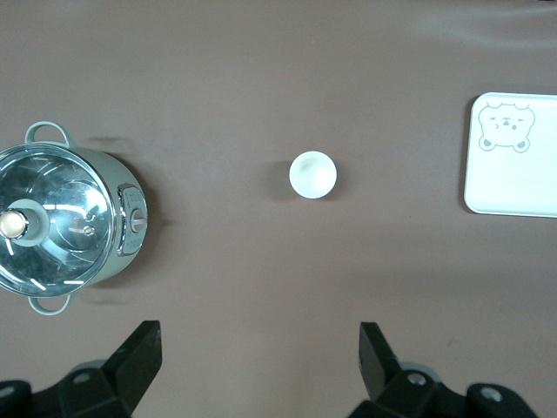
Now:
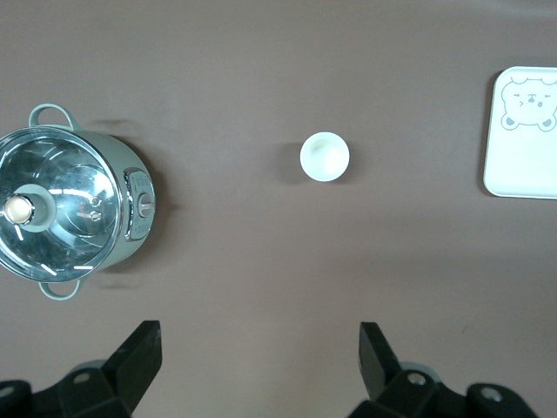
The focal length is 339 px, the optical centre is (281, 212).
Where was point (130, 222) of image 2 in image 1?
[123, 237]
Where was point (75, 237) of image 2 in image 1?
[66, 252]
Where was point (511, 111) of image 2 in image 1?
[488, 133]
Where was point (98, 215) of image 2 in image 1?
[91, 230]
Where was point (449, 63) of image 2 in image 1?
[430, 88]
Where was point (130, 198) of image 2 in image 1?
[123, 214]
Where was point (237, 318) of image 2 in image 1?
[226, 333]
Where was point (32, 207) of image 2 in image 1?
[26, 222]
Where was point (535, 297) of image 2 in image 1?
[516, 310]
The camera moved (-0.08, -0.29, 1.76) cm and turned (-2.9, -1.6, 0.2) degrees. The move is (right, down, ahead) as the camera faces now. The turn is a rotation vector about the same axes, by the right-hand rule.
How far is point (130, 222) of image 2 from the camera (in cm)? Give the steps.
Match in image 1: (123, 237)
Lens distortion: small
With the camera's turn undone = (123, 237) rotated by (2.9, 1.6, -0.2) degrees = (135, 220)
Parallax in x = 135 - 130 = 5 px, too small to triangulate
Depth ≈ 53.2 cm
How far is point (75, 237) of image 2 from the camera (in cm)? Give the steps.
Match in image 1: (66, 252)
Lens distortion: small
With the camera's turn undone = (66, 252) rotated by (2.9, 1.6, -0.2) degrees = (80, 235)
Parallax in x = 80 - 75 = 5 px, too small to triangulate
Depth ≈ 56.5 cm
